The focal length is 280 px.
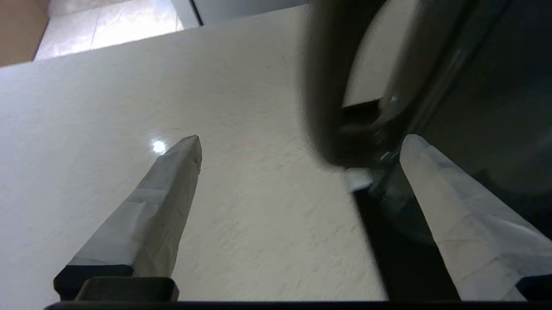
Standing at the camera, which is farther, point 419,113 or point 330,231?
point 330,231

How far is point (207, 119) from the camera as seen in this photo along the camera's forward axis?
360 millimetres

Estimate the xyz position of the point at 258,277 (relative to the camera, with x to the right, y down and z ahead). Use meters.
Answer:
(-0.017, 0.110, 0.258)

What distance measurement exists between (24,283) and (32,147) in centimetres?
18.9

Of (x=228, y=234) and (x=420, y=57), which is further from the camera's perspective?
(x=228, y=234)

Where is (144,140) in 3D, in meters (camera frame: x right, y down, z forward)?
(-0.171, -0.024, 0.359)

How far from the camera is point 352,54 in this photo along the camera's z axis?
0.11m

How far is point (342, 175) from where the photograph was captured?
0.969ft

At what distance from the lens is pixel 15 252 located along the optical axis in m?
0.30

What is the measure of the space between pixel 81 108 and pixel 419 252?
46.7cm

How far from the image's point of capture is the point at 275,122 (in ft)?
1.12

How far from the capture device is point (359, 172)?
0.783ft

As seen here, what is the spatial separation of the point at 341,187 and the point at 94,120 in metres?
0.35

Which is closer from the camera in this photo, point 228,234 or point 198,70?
point 228,234

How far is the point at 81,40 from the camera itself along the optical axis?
2.00 metres

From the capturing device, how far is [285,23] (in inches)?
16.98

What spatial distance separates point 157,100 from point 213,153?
13.4 cm
